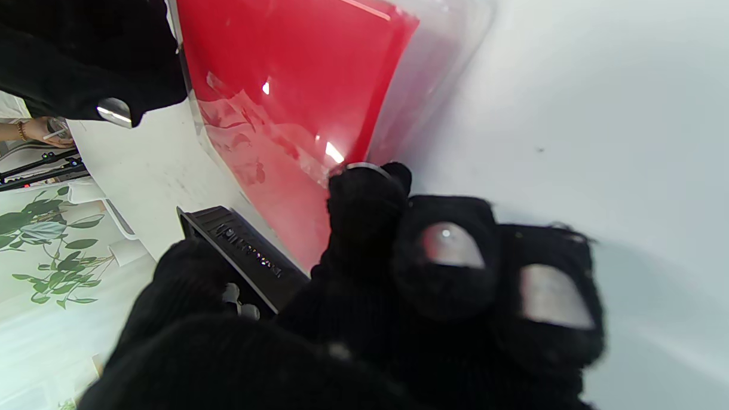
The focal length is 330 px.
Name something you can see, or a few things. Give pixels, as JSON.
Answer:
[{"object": "red lid", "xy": [289, 79]}]

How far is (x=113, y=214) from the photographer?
852mm

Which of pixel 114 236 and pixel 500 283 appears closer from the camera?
pixel 500 283

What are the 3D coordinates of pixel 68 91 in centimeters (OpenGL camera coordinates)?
(-13.2, 5.1, -14.1)

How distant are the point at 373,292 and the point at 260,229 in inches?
7.47

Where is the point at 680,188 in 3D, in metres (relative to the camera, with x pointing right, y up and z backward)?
(0.083, 0.004, -0.085)

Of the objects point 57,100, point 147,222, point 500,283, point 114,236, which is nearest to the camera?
point 500,283

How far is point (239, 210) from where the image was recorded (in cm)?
27.1

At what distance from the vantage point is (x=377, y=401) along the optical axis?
6.2cm

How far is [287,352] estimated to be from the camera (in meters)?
0.07

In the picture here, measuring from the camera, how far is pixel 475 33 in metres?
0.10

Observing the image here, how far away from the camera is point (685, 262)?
0.09 metres

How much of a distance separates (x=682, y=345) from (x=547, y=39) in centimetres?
10.0

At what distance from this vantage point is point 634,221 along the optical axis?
0.310 ft

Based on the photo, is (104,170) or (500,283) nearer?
(500,283)

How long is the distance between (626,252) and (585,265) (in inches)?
1.14

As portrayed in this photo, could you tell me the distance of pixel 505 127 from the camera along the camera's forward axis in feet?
0.35

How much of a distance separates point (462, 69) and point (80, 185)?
1.15m
